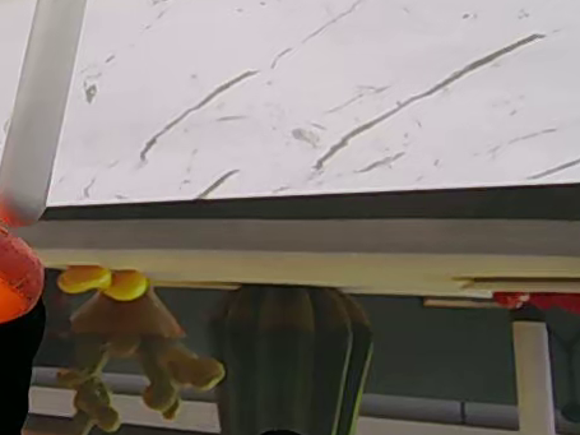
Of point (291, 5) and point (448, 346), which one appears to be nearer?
point (291, 5)

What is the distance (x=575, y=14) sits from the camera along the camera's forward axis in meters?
0.261

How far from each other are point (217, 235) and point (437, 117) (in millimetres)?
371

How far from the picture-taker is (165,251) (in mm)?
665

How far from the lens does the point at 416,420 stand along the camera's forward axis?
59.9 cm

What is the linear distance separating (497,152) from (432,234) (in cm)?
30.3

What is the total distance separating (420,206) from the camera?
0.649 metres

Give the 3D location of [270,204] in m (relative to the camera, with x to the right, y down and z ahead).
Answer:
(-0.021, -0.012, 0.666)

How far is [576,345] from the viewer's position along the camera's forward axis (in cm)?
61.2

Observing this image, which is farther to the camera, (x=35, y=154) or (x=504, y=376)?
(x=504, y=376)

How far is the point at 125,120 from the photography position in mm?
325

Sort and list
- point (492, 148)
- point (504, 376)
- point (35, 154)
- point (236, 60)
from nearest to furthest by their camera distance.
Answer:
1. point (35, 154)
2. point (236, 60)
3. point (492, 148)
4. point (504, 376)

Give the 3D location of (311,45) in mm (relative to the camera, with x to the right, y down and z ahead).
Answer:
(6, -63, 273)

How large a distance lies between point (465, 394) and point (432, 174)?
0.956 feet

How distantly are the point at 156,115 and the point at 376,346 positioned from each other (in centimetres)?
36.2

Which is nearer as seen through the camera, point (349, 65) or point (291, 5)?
point (291, 5)

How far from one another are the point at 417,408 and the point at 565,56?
38.2 cm

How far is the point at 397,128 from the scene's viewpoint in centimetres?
32.7

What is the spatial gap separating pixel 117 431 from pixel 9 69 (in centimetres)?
42.5

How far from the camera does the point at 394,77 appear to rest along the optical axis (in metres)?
0.292

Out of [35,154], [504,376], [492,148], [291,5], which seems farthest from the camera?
[504,376]

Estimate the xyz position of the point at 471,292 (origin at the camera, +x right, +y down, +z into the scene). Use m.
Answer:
(0.137, 0.061, 0.630)

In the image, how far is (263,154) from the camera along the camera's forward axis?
0.352 metres
